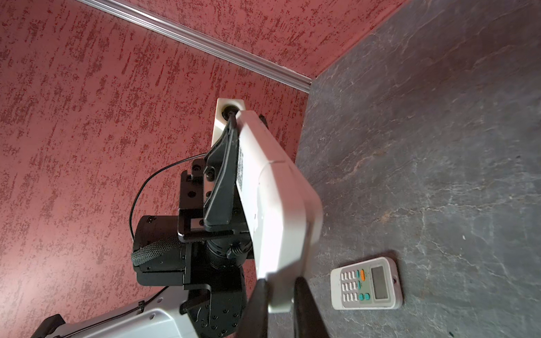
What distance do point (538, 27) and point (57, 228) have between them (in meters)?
0.918

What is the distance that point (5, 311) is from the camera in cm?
57.8

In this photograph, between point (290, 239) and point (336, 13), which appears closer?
point (290, 239)

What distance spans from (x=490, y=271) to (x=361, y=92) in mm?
347

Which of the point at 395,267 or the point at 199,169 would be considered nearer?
the point at 199,169

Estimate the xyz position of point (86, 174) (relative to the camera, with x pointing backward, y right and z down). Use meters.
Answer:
(-0.627, -0.477, 0.012)

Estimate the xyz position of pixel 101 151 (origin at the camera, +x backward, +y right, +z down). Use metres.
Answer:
(-0.637, -0.448, -0.045)

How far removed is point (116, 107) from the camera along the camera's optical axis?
0.649 m

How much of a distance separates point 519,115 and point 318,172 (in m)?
0.377

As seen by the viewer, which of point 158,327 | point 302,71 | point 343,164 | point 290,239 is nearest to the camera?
point 290,239

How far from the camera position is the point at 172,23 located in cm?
66.7

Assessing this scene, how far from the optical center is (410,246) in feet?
0.955

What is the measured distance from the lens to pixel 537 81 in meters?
0.202

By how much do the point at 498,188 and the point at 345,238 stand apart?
23.7cm

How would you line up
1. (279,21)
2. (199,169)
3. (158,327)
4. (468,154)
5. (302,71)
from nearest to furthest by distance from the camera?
(199,169)
(468,154)
(158,327)
(279,21)
(302,71)

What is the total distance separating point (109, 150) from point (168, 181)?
166 mm

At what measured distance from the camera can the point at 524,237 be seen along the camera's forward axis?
0.628ft

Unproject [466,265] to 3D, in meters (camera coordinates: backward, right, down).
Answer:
(-0.229, 0.193, 0.089)

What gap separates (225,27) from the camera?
635 mm

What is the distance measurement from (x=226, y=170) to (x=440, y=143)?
0.266m

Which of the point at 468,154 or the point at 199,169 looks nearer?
the point at 199,169

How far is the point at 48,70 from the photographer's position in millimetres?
608

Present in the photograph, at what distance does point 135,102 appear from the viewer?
26.08 inches
